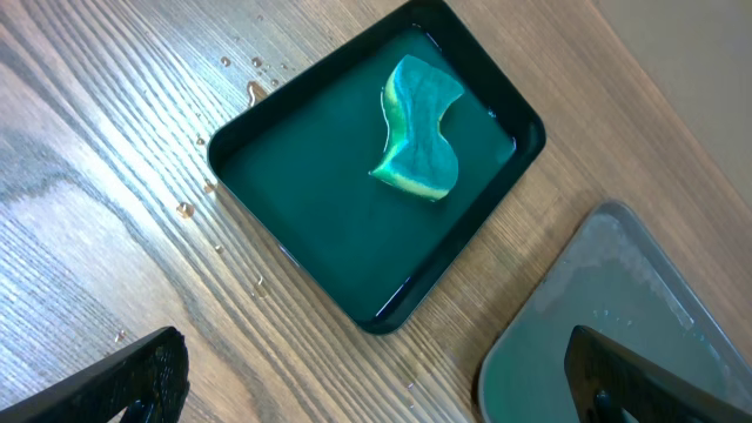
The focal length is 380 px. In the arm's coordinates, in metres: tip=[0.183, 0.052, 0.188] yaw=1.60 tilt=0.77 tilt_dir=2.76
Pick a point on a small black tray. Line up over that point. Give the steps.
Small black tray: at (374, 240)
Where the gripper would land: (273, 318)
Offset right in the image ~ 0.078 m
Offset up in the image ~ 0.064 m
Image right, in the arm's axes = (cos(yaw), sin(yaw)) = (cos(1.60), sin(1.60)) = (-0.029, 1.000)
Image up, in the arm's axes = (-sin(yaw), cos(yaw)) = (-1.000, -0.029)
Move = offset right * image right + offset up * image up = 0.078 * (-0.029, 1.000) + 0.064 * (-1.000, -0.029) = (-0.066, 0.076) m
Goal = tip + move = (0.183, 0.052) + (-0.066, 0.076) = (0.117, 0.128) m
Distance to move = sqrt((-0.066)**2 + 0.076**2) = 0.101 m
Lined up before the move (within 0.02 m)? 0.101 >= 0.02, so no
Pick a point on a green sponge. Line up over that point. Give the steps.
Green sponge: at (418, 168)
Where the gripper would land: (273, 318)
Offset right in the image ~ 0.105 m
Offset up in the image ~ 0.121 m
Image right, in the arm's axes = (cos(yaw), sin(yaw)) = (cos(1.60), sin(1.60)) = (-0.029, 1.000)
Image up, in the arm's axes = (-sin(yaw), cos(yaw)) = (-1.000, -0.029)
Move = offset right * image right + offset up * image up = 0.105 * (-0.029, 1.000) + 0.121 * (-1.000, -0.029) = (-0.124, 0.101) m
Goal = tip + move = (0.183, 0.052) + (-0.124, 0.101) = (0.059, 0.153) m
Distance to move = sqrt((-0.124)**2 + 0.101**2) = 0.160 m
Lined up before the move (within 0.02 m)? 0.160 >= 0.02, so no
